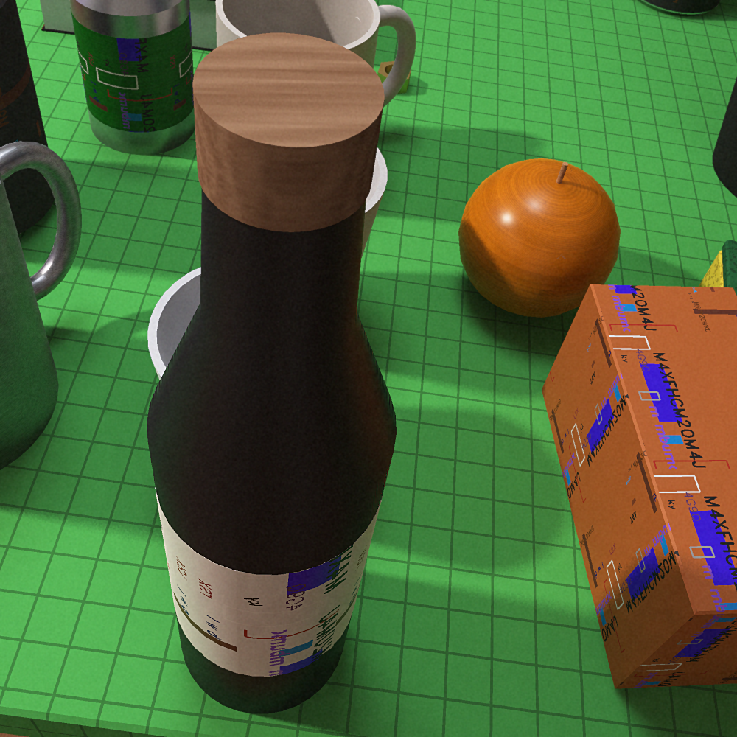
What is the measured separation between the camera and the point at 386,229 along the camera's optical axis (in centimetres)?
45.5

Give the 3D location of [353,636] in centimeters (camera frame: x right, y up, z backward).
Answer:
(-0.6, -9.9, -31.9)

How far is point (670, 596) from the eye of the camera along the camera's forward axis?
10.87 inches

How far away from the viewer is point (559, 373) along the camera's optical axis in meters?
0.377

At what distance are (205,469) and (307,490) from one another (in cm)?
2.2

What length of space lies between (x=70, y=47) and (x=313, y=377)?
1.432 feet

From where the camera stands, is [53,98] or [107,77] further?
[53,98]

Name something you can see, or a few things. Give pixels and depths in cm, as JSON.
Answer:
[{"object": "box", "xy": [654, 475], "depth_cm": 29.0}]

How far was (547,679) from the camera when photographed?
0.317 meters

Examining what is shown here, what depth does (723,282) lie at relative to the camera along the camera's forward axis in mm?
411

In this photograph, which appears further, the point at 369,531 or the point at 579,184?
the point at 579,184

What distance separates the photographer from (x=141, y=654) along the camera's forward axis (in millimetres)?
306

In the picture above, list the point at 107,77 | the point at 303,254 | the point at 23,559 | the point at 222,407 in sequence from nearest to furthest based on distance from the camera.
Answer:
the point at 303,254 < the point at 222,407 < the point at 23,559 < the point at 107,77

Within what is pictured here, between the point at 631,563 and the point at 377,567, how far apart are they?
0.314 ft

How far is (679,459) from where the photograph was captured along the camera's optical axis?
0.968 feet

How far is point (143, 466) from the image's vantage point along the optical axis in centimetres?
35.2

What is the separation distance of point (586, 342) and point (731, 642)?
0.404 feet

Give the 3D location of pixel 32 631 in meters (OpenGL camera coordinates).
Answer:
(-0.120, -0.094, -0.307)
